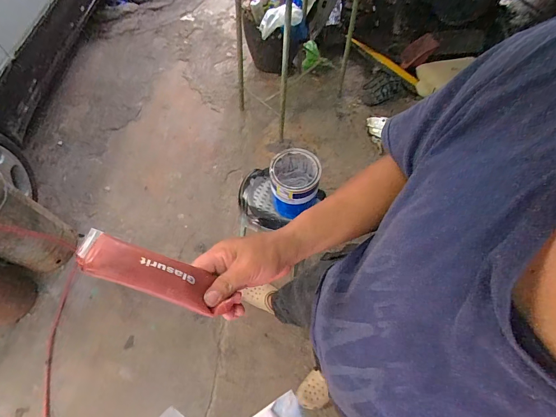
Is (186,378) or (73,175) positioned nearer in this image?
(186,378)

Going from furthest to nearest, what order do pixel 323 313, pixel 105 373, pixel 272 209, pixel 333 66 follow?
pixel 333 66 > pixel 105 373 > pixel 272 209 > pixel 323 313

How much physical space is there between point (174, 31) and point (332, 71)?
1267mm

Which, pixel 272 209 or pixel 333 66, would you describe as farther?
pixel 333 66

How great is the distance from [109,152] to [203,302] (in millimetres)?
1854

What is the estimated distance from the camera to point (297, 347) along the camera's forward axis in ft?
4.511

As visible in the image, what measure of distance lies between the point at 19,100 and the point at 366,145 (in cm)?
180.3

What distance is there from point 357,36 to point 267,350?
82.47 inches

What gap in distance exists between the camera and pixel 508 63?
24.5cm

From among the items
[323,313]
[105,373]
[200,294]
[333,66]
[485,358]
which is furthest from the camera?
[333,66]

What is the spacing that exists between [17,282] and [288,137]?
1450 millimetres

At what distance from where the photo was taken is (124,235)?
1.532 m

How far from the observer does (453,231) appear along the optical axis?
271 millimetres

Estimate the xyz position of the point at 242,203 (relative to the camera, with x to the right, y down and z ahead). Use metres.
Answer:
(-0.134, -0.020, 1.235)

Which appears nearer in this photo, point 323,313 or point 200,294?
point 200,294

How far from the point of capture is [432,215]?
296 millimetres

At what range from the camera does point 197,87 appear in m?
2.108

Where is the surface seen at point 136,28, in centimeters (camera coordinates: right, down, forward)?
(-105.3, -134.1, 240.3)

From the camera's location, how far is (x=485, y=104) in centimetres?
25.6

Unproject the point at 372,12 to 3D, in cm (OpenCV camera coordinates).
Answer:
(67.0, -138.9, 228.9)

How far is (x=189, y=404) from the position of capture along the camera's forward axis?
4.083ft

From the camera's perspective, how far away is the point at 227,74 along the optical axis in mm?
2184

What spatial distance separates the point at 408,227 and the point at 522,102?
0.140m
